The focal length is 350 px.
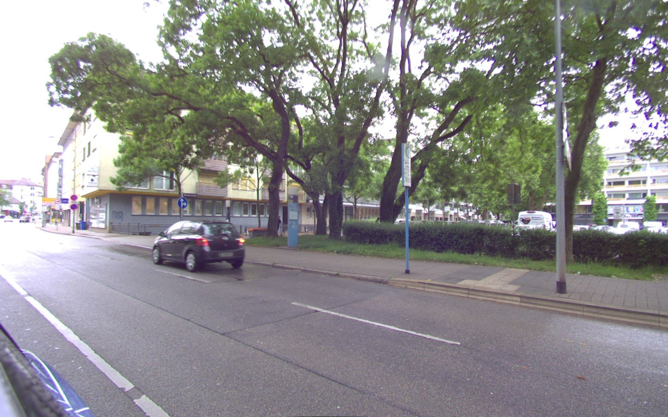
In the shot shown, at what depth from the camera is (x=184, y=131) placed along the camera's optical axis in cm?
2368

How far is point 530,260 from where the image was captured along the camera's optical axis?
1104cm

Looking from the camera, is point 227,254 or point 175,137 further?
point 175,137

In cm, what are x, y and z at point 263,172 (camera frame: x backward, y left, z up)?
(-3842, 725, 372)

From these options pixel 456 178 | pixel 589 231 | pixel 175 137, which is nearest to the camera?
pixel 589 231

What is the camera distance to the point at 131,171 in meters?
25.2

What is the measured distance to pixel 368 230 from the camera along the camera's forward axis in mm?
16587

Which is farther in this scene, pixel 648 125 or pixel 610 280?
pixel 648 125

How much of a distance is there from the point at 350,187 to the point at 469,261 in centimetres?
1653

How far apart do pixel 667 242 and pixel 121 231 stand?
3710 centimetres

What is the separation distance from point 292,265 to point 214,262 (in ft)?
8.91

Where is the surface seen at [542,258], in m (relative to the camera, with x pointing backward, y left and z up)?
(-12.06, -7.41, -1.72)

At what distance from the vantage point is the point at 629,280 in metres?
7.85

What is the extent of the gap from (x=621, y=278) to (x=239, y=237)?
9612 millimetres

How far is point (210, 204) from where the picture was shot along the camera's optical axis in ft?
142

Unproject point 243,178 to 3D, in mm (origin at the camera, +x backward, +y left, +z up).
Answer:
(-37277, 9155, 3069)

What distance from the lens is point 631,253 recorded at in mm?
10526

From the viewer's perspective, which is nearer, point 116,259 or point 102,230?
point 116,259

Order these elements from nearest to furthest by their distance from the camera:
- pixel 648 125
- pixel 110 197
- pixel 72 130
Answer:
pixel 648 125 < pixel 110 197 < pixel 72 130

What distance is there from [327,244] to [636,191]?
309 ft

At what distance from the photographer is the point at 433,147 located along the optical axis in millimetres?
18188

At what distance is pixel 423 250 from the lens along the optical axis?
14.7 m

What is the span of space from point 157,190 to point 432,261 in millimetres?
31156
